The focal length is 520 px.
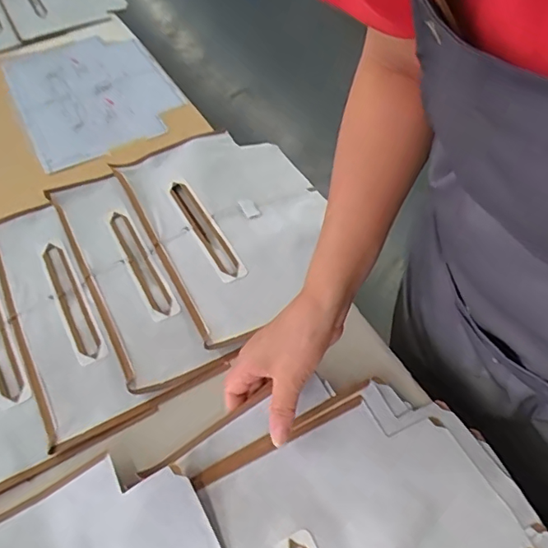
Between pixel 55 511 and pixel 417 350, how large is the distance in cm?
40.5

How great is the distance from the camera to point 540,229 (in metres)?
0.262

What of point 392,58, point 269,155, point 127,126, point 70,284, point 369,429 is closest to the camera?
point 392,58

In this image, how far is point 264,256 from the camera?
62.0 centimetres

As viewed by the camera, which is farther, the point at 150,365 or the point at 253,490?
the point at 150,365

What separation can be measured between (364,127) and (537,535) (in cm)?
36.1

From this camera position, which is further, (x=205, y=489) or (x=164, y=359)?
(x=164, y=359)

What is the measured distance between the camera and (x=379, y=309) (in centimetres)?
70.6

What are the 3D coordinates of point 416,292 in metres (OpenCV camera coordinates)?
(0.159, 0.021, 0.581)

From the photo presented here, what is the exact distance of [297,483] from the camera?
44.7 centimetres

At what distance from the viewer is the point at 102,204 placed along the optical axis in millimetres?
688

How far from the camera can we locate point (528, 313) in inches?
14.07

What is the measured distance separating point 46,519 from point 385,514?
0.942 feet

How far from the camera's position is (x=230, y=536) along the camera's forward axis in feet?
1.389

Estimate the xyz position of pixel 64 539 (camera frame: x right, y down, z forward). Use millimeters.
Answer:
(-175, 221, 435)

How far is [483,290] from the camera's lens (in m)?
0.398

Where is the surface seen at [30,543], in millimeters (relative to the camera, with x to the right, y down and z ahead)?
(-204, 225, 436)

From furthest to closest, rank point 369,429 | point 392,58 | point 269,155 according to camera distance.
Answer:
point 269,155, point 369,429, point 392,58

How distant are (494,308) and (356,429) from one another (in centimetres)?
16.7

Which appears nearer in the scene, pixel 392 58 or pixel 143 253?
pixel 392 58

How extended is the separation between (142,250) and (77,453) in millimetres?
249

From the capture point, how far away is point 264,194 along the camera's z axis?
682 millimetres

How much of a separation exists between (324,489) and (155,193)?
1.430ft
